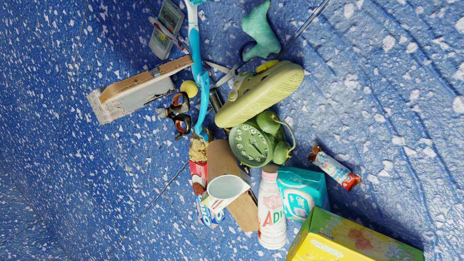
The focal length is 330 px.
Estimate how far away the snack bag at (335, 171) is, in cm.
62.1
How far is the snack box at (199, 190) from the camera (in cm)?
86.9
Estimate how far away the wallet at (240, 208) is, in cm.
84.0
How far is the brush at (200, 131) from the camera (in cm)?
73.2
